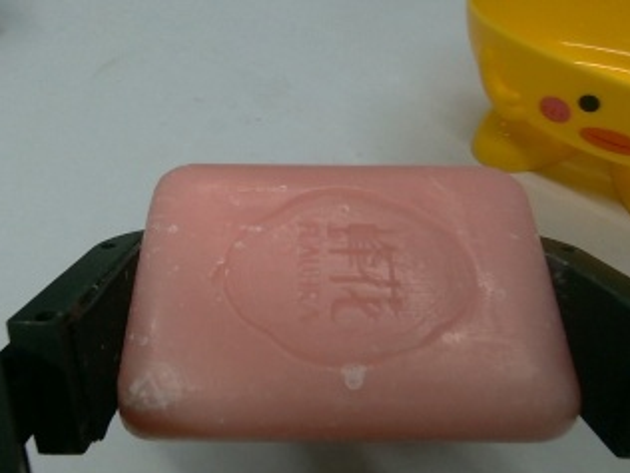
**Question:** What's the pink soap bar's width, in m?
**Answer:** 0.049 m

